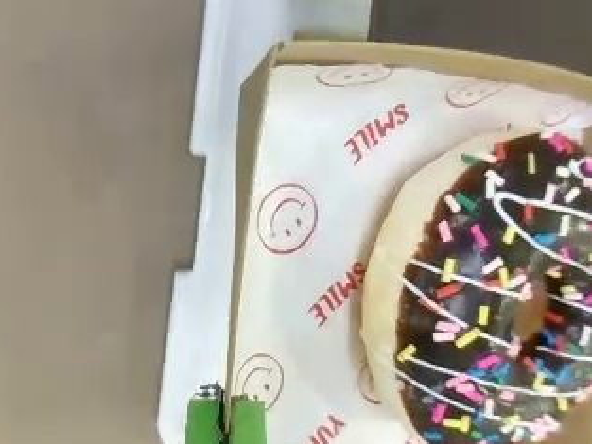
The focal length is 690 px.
point (207, 316) depth from viewpoint (cm) = 59
nearest to cam (point (354, 140)|point (186, 127)) = point (354, 140)
range to point (63, 144) (cm) = 54
point (543, 218) depth value (cm) = 20
point (347, 195) distance to camera (cm) = 20
